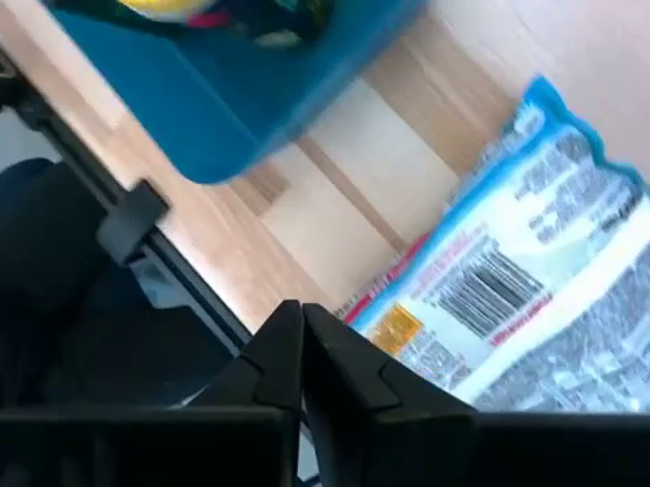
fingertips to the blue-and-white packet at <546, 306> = 98 millimeters
